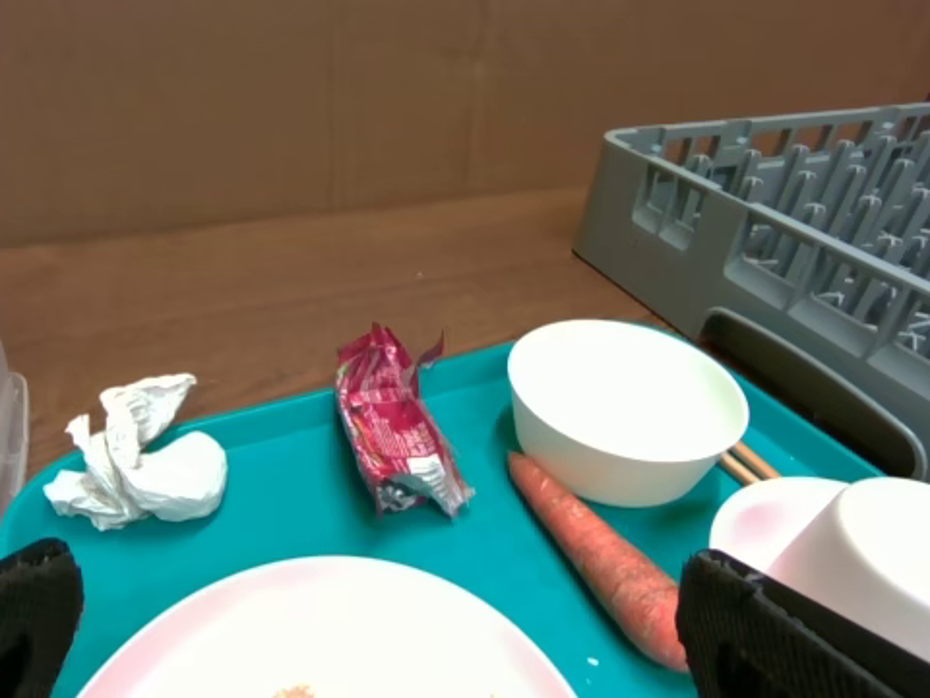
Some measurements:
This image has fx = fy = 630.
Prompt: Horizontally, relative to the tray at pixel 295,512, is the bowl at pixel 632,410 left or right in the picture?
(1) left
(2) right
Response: (2) right

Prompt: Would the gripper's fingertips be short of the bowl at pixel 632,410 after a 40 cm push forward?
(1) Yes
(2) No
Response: (2) No

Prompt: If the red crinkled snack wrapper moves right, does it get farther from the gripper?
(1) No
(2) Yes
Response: (2) Yes

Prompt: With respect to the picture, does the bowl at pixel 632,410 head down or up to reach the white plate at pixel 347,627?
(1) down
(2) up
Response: (1) down

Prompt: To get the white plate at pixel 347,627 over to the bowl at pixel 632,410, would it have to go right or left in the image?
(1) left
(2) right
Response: (2) right

